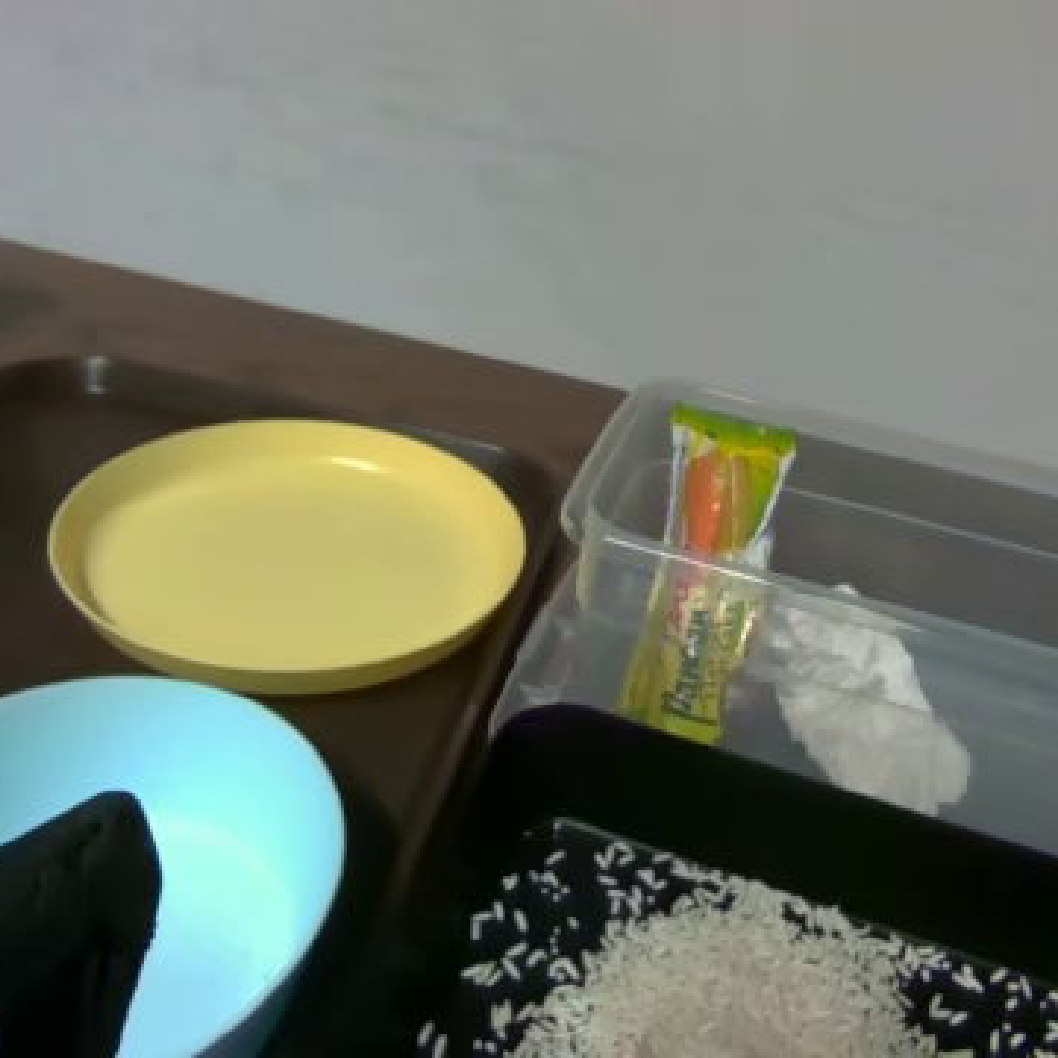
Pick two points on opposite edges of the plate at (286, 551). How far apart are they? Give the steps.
True span ~ 18.2 cm
Edges: (48, 556), (524, 556)
Span in the image = 524 - 48 = 476 px
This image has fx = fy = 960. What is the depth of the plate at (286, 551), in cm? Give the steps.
Depth = focal length * true span / span in the image = 960 * 18.2 / 476 = 36.7 cm
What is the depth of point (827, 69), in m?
0.507
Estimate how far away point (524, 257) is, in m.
0.592
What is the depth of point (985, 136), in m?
0.504
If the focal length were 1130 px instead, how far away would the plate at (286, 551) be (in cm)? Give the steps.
Depth = focal length * true span / span in the image = 1130 * 18.2 / 476 = 43.2 cm
